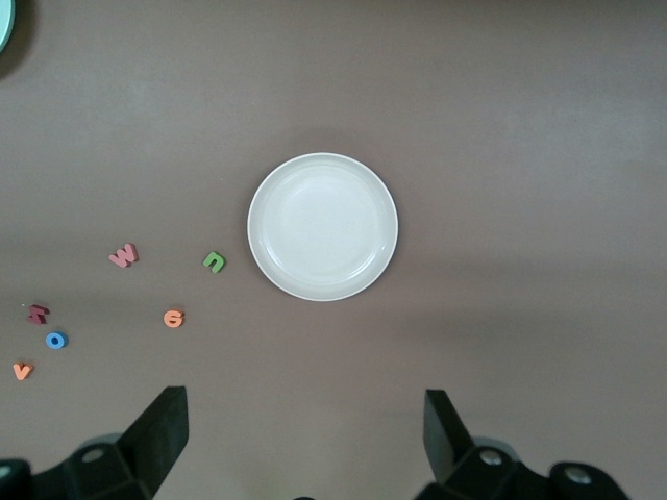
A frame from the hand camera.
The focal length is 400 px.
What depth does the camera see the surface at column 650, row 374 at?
Around 606 mm.
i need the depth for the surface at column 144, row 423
Around 119 mm.
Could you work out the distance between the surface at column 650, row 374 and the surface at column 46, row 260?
Around 902 mm.
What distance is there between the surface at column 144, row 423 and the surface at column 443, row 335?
Around 524 mm.
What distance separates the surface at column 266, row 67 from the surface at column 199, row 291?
Around 316 mm.
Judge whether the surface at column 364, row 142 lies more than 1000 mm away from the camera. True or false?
False.
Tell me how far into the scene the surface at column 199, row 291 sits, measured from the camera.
Around 573 mm.
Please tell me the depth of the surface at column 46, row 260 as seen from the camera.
Around 560 mm.
